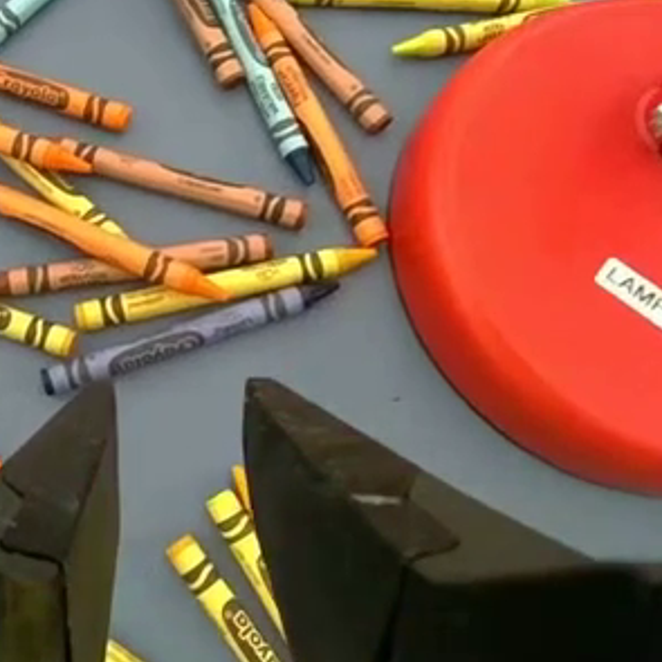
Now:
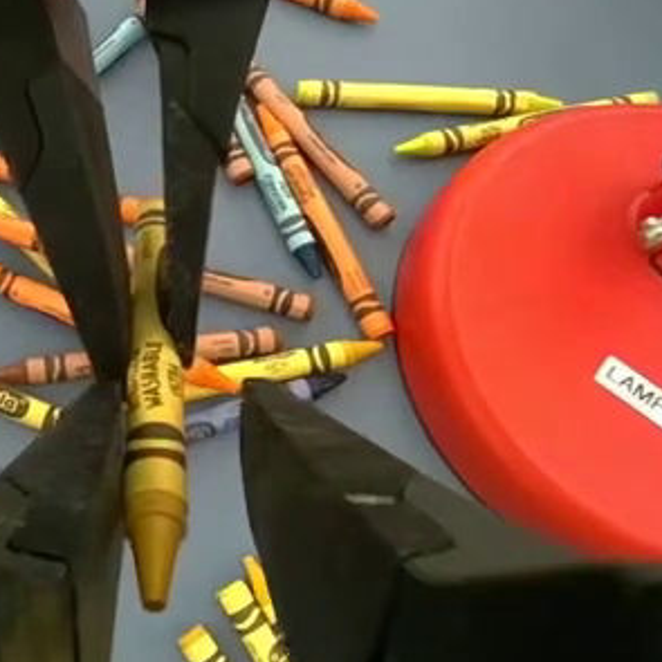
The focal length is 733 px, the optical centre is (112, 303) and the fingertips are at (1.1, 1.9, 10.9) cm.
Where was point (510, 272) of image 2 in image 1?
[510, 174]
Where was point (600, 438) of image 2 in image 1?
[597, 341]
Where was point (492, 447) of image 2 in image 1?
[488, 353]
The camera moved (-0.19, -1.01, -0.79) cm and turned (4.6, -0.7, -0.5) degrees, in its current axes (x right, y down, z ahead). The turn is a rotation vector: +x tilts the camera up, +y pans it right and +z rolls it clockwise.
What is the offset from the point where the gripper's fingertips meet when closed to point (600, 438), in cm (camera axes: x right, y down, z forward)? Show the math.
In image 1: (597, 341)
Lens distortion: small
With the camera's turn undone = (597, 341) rotated by (-4.6, 0.7, 0.5) degrees = (613, 405)
Parallax in y = 405 − 438 = -33 px
Pixels from centre = 405 − 303 = 102 px
Depth = (focal length × move down − pixels from centre × move ahead) ÷ parallax = (733 × (-1.01) − 102 × (-0.79)) ÷ (-33) = (-740.33 − (-80.58)) ÷ (-33) = -659.75 ÷ (-33) = 20.0 cm
Right of the camera ≈ 13.5 cm
Down from the camera ≈ 3.7 cm
From the fingertips = (right, down, depth) − fingertips = (13.5, 3.7, 20.0) − (1.1, 1.9, 10.9) = (12.4, 1.8, 9.1) cm
Would closing now pinch that exact spot? no
